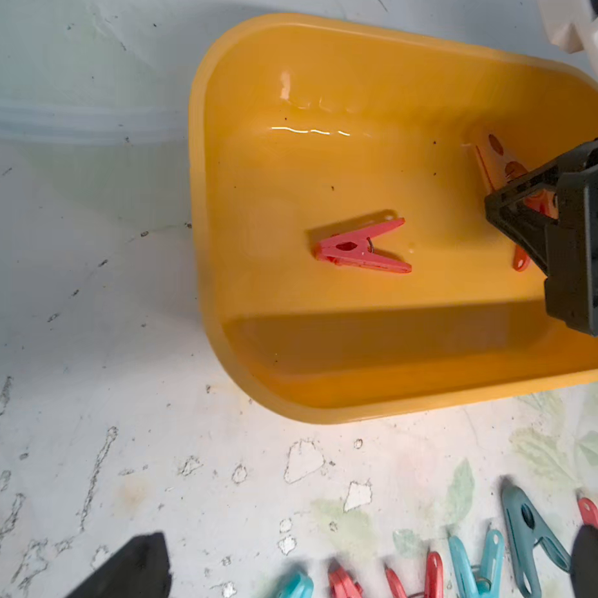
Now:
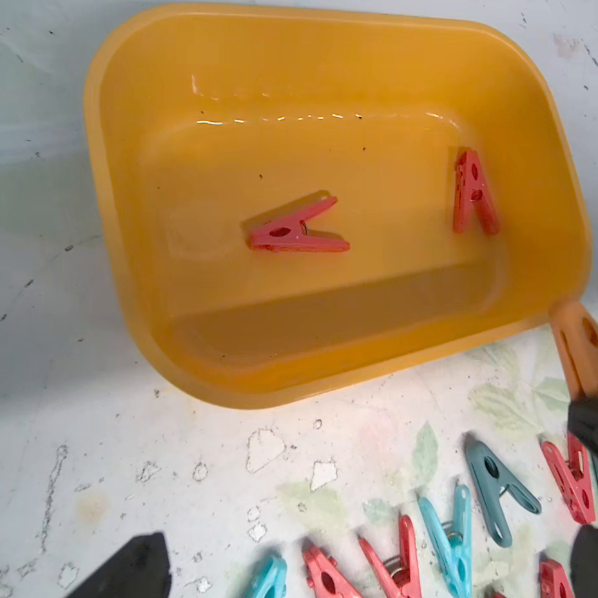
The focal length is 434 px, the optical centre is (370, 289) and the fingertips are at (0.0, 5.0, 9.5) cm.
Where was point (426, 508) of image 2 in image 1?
[456, 548]
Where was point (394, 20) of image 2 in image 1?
[489, 53]
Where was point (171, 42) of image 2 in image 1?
[272, 49]
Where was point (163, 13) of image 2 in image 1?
[274, 21]
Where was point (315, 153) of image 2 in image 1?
[387, 171]
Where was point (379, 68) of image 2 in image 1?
[461, 96]
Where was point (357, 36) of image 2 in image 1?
[446, 63]
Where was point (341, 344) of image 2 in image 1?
[391, 366]
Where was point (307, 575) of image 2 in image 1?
out of view
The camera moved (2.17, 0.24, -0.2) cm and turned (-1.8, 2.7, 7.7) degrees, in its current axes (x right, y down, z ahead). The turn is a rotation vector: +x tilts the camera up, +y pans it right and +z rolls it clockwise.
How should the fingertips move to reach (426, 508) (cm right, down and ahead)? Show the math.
In image 1: (456, 548)
Lens distortion: small
With the camera's turn undone = (456, 548) rotated by (1.8, -2.7, -7.7) degrees = (466, 515)
Shift in x = 466 - 426 = 40 px
Pixels from centre = 466 - 370 = 96 px
Depth = (focal length * move right - pixels from centre * move ahead) / shift = (434 * 2.17 - 96 * (-0.2)) / 40 = (941.78 - (-19.2)) / 40 = 960.98 / 40 = 24.0 cm
Right of the camera ~ 3.1 cm
Down from the camera ~ 11.3 cm
Offset = (right, down, depth) - fingertips = (3.1, 11.3, 24.0) - (0.0, 5.0, 9.5) = (3.1, 6.3, 14.5) cm
Would closing now pinch that exact spot? no
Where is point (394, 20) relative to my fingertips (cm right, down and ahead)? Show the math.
In image 1: (489, 53)
Lens distortion: small
With the camera's turn undone = (489, 53) rotated by (1.8, -2.7, -7.7) degrees = (436, 25)
Shift in x = 436 - 394 = 42 px
Pixels from centre = 436 - 370 = 66 px
Depth = (focal length * move right - pixels from centre * move ahead) / shift = (434 * 2.17 - 66 * (-0.2)) / 42 = (941.78 - (-13.2)) / 42 = 954.98 / 42 = 22.7 cm
Right of the camera ~ 1.3 cm
Down from the camera ~ -13.2 cm
Offset = (right, down, depth) - fingertips = (1.3, -13.2, 22.7) - (0.0, 5.0, 9.5) = (1.3, -18.2, 13.2) cm
Would closing now pinch that exact spot? no
